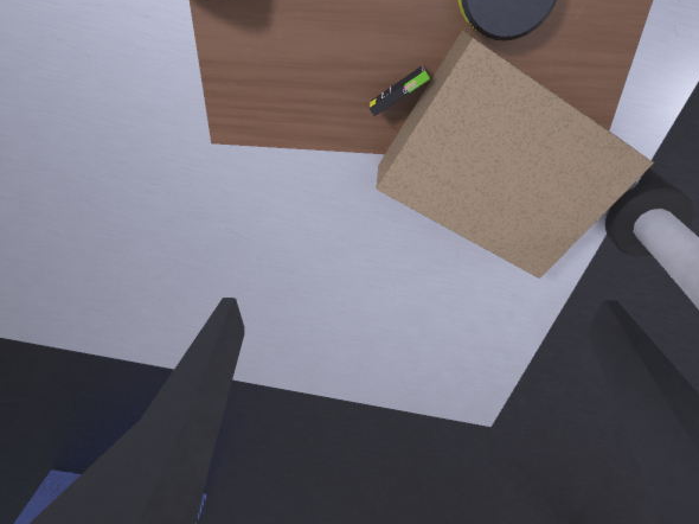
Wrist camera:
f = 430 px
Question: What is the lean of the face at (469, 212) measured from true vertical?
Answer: Around 90 degrees.

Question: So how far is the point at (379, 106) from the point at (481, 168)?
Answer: Around 0.116 meters.

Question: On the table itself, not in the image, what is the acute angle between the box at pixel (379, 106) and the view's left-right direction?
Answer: Around 36 degrees.

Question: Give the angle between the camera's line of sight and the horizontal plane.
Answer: Around 55 degrees.

